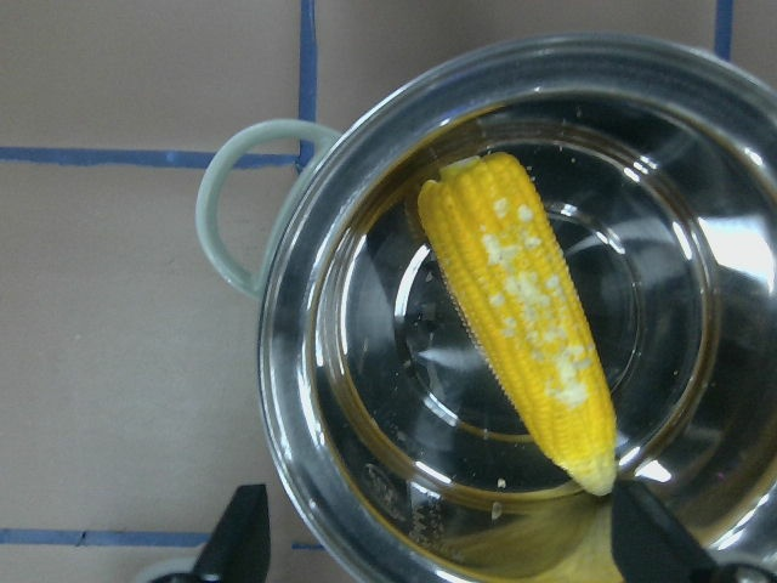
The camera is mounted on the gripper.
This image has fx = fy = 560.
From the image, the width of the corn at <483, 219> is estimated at 4.8 centimetres.
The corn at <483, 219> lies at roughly 24.1 centimetres from the camera.
